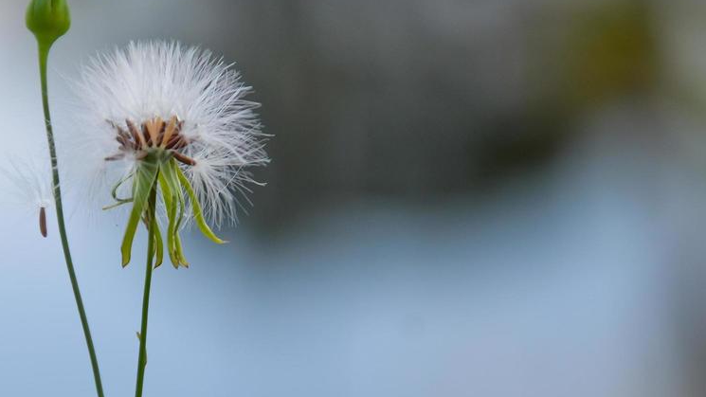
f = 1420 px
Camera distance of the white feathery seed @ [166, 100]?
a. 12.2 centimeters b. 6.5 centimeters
a.
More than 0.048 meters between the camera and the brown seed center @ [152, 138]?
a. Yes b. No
a.
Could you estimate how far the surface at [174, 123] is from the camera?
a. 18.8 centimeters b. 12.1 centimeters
b.
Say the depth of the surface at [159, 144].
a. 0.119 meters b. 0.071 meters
a.
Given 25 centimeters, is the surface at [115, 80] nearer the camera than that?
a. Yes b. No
a.
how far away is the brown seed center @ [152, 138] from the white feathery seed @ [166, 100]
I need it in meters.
0.005 meters.
